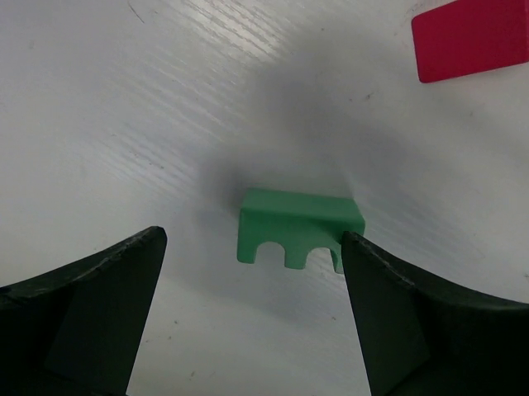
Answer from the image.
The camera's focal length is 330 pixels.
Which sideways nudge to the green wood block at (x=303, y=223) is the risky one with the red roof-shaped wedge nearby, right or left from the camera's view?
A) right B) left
A) right
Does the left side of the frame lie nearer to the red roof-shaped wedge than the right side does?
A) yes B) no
B) no
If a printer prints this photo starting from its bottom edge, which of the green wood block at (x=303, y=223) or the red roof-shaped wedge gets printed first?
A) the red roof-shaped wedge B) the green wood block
B) the green wood block
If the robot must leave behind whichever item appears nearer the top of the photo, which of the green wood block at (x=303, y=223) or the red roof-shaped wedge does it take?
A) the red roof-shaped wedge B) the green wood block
B) the green wood block
